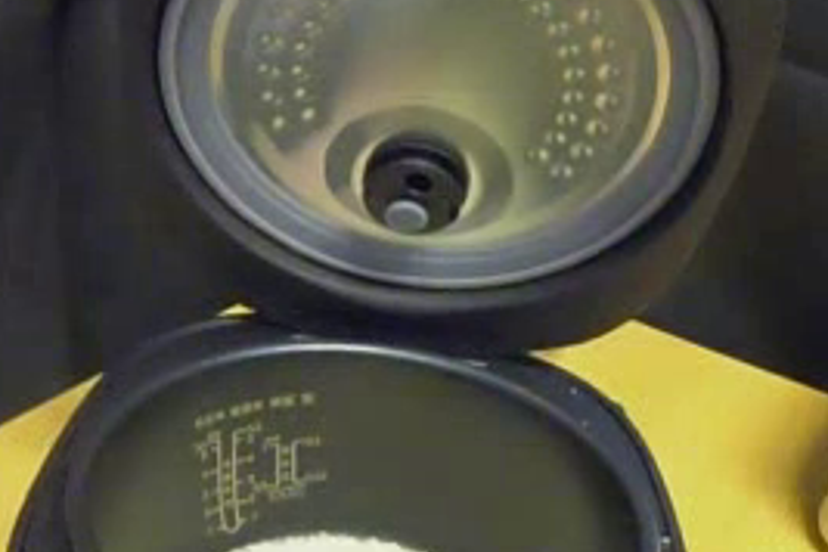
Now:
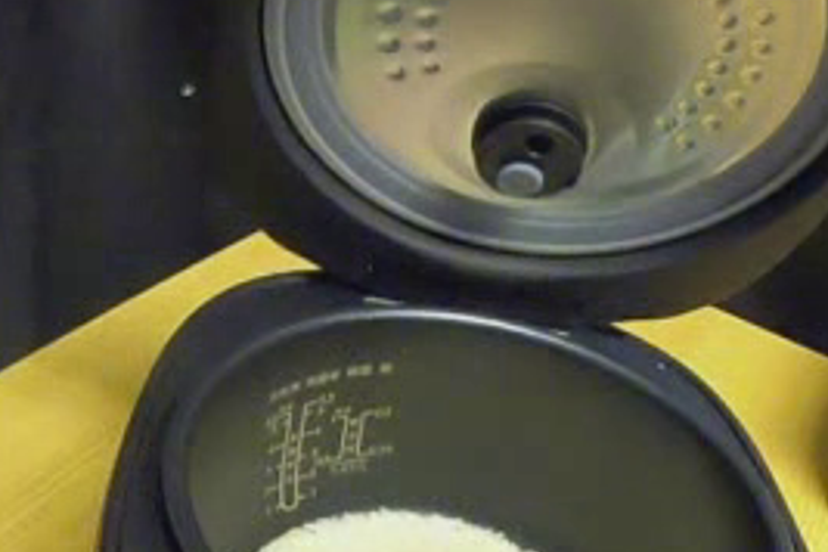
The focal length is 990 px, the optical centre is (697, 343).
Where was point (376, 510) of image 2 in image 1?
[315, 534]
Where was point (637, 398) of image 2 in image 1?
[528, 414]
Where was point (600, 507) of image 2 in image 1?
[504, 520]
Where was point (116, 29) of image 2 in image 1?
[132, 105]
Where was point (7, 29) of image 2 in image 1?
[30, 109]
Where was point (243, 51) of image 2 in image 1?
[149, 111]
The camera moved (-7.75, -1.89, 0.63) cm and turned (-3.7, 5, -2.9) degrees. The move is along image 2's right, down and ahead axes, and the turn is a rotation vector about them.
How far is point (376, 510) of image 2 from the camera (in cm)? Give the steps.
Same point in image 1: (315, 534)
Lens distortion: too large to triangulate
Depth by eye ≈ 40.6 cm
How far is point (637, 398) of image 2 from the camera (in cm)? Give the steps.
Same point in image 1: (528, 414)
Lens distortion: too large to triangulate
Depth by eye ≈ 38.6 cm
